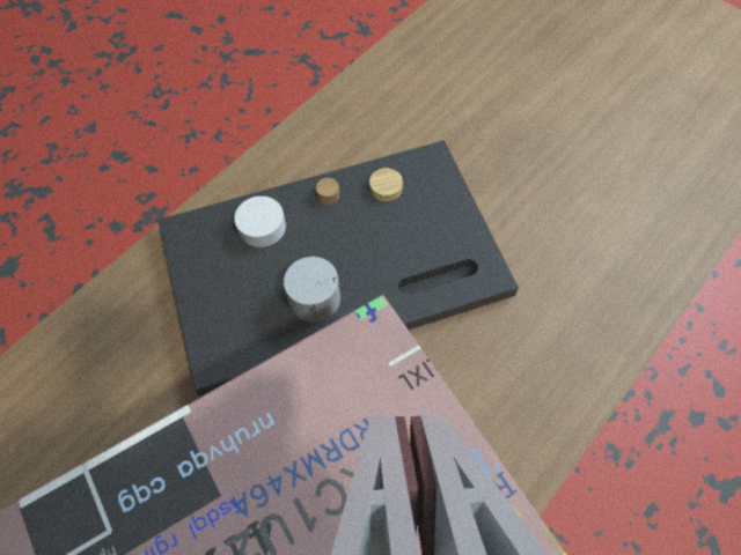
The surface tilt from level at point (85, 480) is 0°.
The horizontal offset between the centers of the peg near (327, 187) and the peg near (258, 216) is 4.1 cm.
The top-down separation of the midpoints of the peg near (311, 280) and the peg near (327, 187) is 6.4 cm.
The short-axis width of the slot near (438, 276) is 1.0 cm.
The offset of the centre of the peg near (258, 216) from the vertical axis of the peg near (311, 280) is 5.3 cm.
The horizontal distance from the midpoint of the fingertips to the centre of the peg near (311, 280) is 12.4 cm.
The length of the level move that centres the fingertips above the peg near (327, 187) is 18.5 cm.
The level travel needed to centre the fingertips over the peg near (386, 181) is 18.7 cm.
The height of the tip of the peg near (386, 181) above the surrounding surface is 0.6 cm.
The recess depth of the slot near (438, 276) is 0.9 cm.
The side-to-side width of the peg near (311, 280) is 2.6 cm.
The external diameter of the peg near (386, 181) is 1.8 cm.
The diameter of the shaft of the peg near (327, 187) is 1.2 cm.
